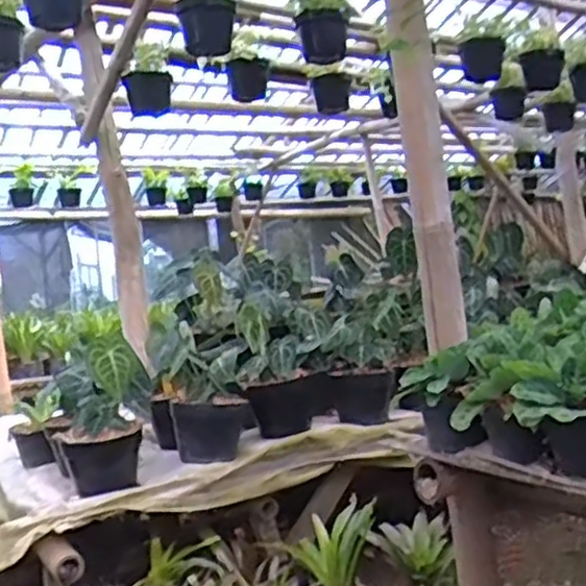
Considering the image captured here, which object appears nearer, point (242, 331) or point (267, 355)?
point (267, 355)

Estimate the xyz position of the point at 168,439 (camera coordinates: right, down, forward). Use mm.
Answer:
(-383, 451, 2338)

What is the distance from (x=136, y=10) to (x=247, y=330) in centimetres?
107.5

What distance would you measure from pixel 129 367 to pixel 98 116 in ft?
2.875

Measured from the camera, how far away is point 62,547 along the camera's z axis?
1.876m

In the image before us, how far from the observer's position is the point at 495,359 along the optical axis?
1272mm

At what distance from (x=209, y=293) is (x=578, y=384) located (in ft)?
6.139

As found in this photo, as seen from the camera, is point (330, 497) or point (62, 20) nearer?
point (62, 20)

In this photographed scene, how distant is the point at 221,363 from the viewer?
2.189 meters

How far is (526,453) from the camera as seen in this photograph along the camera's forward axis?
1258 millimetres

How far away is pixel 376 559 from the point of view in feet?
5.885

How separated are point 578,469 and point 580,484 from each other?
0.123ft

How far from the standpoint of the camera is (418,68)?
1.334 m

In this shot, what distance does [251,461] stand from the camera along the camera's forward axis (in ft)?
7.097

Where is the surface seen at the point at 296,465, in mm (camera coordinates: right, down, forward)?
(12, 506, 2209)

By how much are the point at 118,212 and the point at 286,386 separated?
2.855ft

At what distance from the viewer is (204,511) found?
6.783ft

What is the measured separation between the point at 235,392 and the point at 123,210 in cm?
79.4

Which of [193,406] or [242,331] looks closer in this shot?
[193,406]

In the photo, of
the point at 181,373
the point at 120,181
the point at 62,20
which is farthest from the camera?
the point at 120,181

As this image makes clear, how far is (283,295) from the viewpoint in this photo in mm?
2799

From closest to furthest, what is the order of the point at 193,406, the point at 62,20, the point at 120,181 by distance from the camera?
1. the point at 62,20
2. the point at 193,406
3. the point at 120,181

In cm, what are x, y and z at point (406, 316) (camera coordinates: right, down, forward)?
(41.6, 8.6, 272.7)
